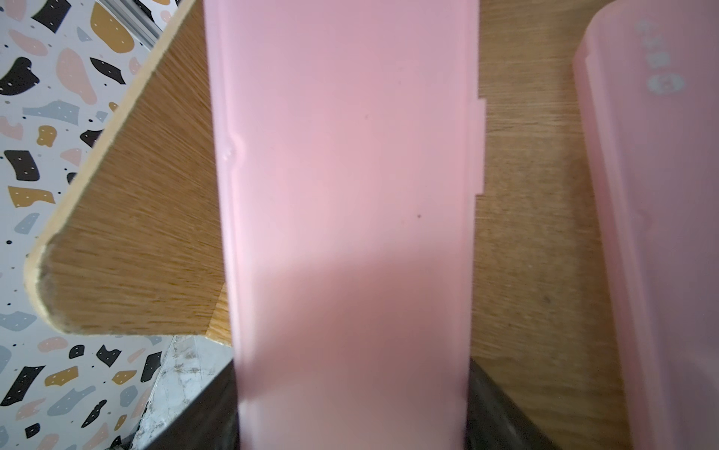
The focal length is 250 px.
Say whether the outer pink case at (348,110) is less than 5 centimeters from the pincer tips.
no
